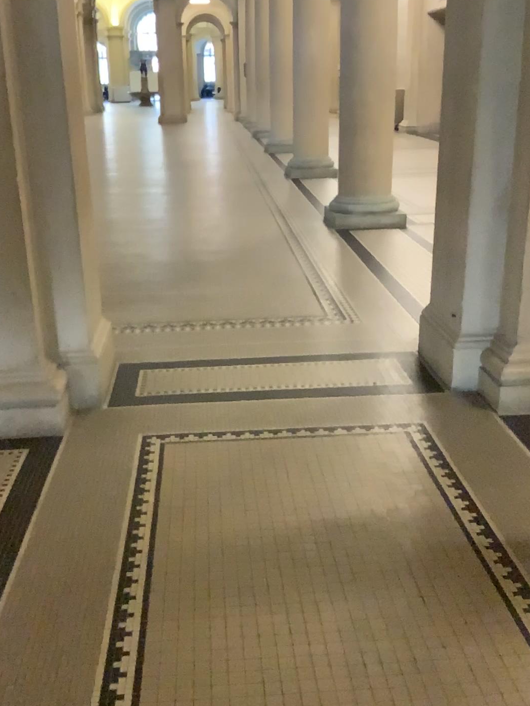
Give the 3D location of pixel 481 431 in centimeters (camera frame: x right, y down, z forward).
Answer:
(91, 33, 340)

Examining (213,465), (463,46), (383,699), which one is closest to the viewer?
(383,699)

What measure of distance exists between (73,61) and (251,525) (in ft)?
7.48

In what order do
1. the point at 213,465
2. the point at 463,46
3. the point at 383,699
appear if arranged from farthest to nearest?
the point at 463,46 > the point at 213,465 > the point at 383,699

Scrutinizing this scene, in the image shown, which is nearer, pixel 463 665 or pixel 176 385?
pixel 463 665

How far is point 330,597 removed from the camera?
235cm

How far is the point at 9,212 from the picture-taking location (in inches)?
130

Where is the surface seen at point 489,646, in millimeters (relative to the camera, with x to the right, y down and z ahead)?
(590, 773, 2141)

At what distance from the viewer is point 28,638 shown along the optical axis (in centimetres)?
219

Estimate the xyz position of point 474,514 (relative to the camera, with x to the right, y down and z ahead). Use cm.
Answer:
(71, 55, 275)

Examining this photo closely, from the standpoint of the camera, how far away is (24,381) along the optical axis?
11.3 ft

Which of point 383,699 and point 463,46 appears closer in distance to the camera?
point 383,699

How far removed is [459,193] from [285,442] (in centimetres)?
149

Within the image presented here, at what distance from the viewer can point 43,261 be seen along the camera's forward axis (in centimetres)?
350

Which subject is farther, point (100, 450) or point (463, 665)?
point (100, 450)

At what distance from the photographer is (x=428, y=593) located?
2361 mm

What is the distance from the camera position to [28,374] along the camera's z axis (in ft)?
11.3

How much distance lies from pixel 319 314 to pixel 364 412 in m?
1.47

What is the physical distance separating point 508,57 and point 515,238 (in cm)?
76

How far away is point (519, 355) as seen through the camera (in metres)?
3.64

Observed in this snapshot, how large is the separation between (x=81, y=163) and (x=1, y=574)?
2050mm

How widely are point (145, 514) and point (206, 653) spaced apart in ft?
2.51

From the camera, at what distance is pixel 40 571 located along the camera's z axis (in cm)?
249
